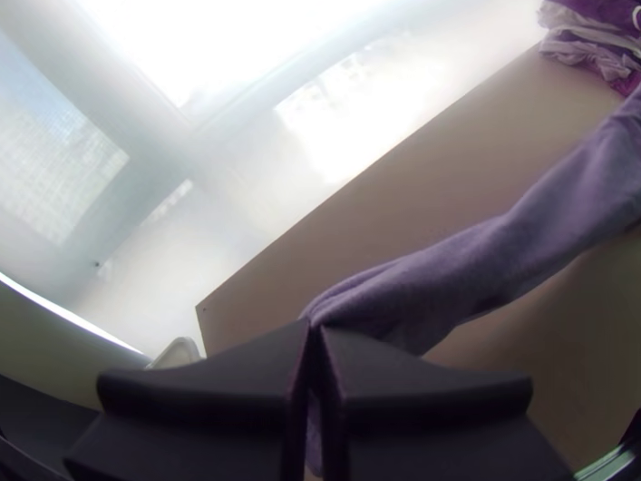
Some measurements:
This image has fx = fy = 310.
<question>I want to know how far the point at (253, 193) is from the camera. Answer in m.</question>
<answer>0.691 metres</answer>
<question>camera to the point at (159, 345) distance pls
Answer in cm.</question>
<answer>86.4 centimetres</answer>
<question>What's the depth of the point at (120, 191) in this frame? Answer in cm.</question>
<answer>55.0 centimetres</answer>
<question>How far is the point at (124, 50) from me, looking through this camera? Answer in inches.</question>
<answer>15.6 inches</answer>
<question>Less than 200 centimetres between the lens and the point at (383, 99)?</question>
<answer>Yes</answer>
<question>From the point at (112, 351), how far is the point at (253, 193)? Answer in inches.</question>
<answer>27.3 inches</answer>
